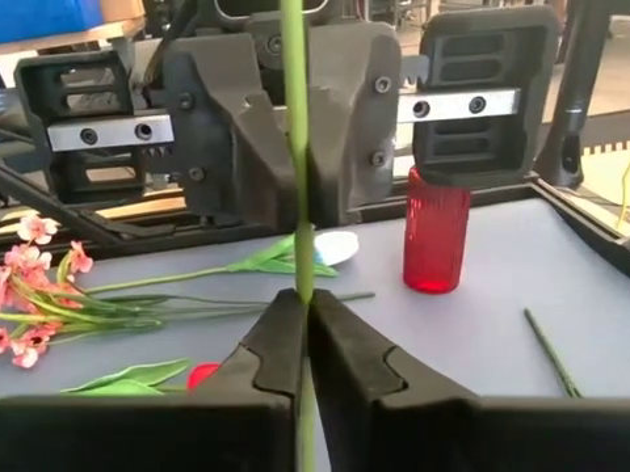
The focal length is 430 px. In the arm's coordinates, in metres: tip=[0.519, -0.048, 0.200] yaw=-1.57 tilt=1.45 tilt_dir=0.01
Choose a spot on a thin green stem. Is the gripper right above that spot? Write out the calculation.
Thin green stem: at (295, 131)
Going straight down, the gripper lands at: (309, 312)
Error right in the image ≈ 0.002 m
Error up in the image ≈ 0.007 m
Image right, in the arm's axes = (cos(yaw), sin(yaw)) = (cos(-1.57), sin(-1.57)) = (0.001, -1.000)
Image up, in the arm's axes = (-sin(yaw), cos(yaw)) = (1.000, 0.001)
Move = error right · image right + error up · image up = 0.002 · (0.001, -1.000) + 0.007 · (1.000, 0.001) = (0.007, -0.002) m
New position = tip + move = (0.519, -0.048) + (0.007, -0.002) = (0.526, -0.050) m
Distance to move = √(0.007² + (-0.002)²) = 0.007 m
Lined up (within 0.02 m)? 0.007 < 0.02, so yes
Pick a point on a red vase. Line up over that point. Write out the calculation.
Red vase: at (437, 228)
Going straight down, the gripper lands at: (309, 312)
Error right in the image ≈ 0.119 m
Error up in the image ≈ 0.230 m
Image right, in the arm's axes = (cos(yaw), sin(yaw)) = (cos(-1.57), sin(-1.57)) = (0.001, -1.000)
Image up, in the arm's axes = (-sin(yaw), cos(yaw)) = (1.000, 0.001)
Move = error right · image right + error up · image up = 0.119 · (0.001, -1.000) + 0.230 · (1.000, 0.001) = (0.230, -0.119) m
New position = tip + move = (0.519, -0.048) + (0.230, -0.119) = (0.749, -0.167) m
Distance to move = √(0.230² + (-0.119)²) = 0.259 m
Lined up already (within 0.02 m)? 0.259 ≥ 0.02, so no
